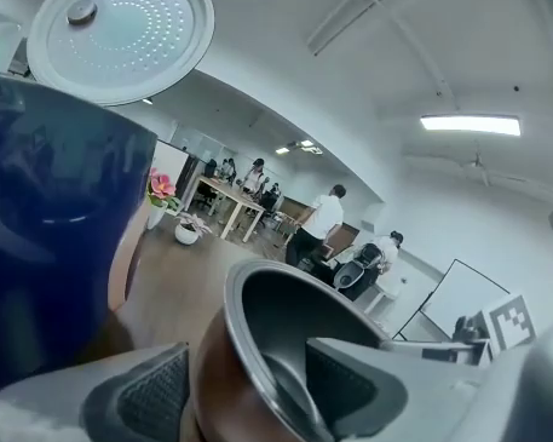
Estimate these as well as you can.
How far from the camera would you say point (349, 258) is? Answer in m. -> 3.38
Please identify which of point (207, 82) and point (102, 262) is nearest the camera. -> point (102, 262)
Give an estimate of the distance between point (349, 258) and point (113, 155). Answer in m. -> 3.69
